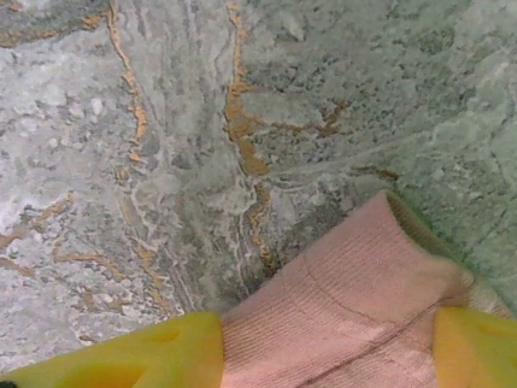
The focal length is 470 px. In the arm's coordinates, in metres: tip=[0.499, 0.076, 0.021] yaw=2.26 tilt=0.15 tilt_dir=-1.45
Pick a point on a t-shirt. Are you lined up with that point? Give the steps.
T-shirt: pixel (335, 347)
Going straight down, the gripper lands at: (328, 331)
Error right in the picture ≈ 0.002 m
Error up in the picture ≈ -0.005 m
Picture right, in the arm's axes = (cos(yaw), sin(yaw)) = (cos(2.26), sin(2.26)) = (-0.636, 0.772)
Picture up, in the arm's axes = (-sin(yaw), cos(yaw)) = (-0.772, -0.636)
Move = error right · picture right + error up · picture up = 0.002 · (-0.636, 0.772) + (-0.005) · (-0.772, -0.636) = (0.003, 0.005) m
Goal = tip + move = (0.499, 0.076) + (0.003, 0.005) = (0.502, 0.081) m
Length of the move = √(0.003² + 0.005²) = 0.006 m
Lined up (within 0.02 m)? 0.006 < 0.02, so yes
